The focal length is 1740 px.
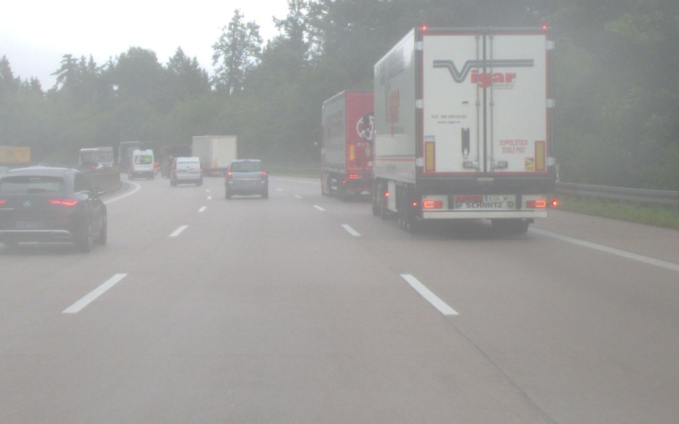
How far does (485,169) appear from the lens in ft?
104

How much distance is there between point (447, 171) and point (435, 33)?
8.20 ft

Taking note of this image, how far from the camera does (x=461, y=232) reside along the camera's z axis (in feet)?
104

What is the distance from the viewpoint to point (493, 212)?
31689 millimetres

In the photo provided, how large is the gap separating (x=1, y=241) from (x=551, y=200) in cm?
1060

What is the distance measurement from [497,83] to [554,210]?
253cm

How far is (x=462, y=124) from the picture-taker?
31.7 m

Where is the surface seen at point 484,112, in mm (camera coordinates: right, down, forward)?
(2622, -1795, 31613)

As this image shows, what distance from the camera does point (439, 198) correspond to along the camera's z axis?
31717mm

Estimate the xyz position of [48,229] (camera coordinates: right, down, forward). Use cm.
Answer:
(-438, 26, 2612)

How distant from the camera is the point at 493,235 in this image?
31701mm

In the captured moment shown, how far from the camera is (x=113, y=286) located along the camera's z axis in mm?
20323

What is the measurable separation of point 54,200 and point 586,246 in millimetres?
10371

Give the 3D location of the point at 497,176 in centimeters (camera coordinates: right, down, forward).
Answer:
(288, -65, 3169)

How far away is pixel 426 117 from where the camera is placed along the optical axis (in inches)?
1246

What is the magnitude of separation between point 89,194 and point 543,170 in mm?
9264

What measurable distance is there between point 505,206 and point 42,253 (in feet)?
30.7

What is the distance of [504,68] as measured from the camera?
31.6m
